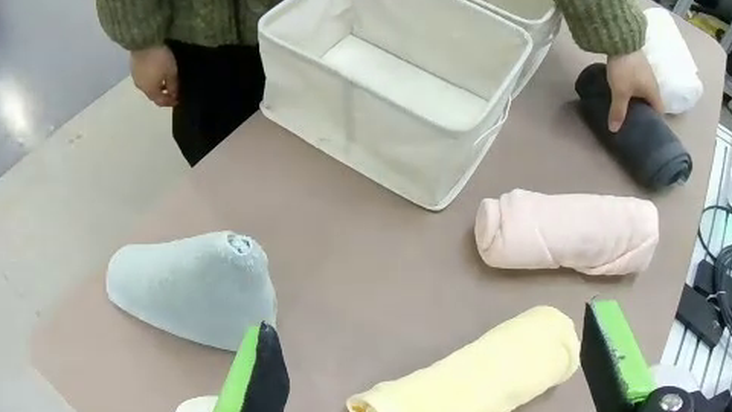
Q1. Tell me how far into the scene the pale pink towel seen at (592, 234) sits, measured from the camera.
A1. From where the picture was taken, the pale pink towel seen at (592, 234) is about 57.6 centimeters away.

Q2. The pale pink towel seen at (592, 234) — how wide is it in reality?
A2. The width across the pale pink towel seen at (592, 234) works out to 8.0 centimeters.

